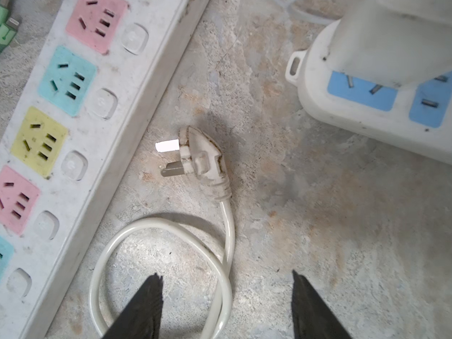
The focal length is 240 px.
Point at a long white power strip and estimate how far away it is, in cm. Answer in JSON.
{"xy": [153, 30], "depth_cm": 14.9}
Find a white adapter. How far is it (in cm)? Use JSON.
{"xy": [416, 30], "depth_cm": 7.8}
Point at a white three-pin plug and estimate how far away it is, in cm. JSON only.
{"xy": [200, 162], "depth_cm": 14.7}
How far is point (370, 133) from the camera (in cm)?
14.1
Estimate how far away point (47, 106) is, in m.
0.160
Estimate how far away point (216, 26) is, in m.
0.172
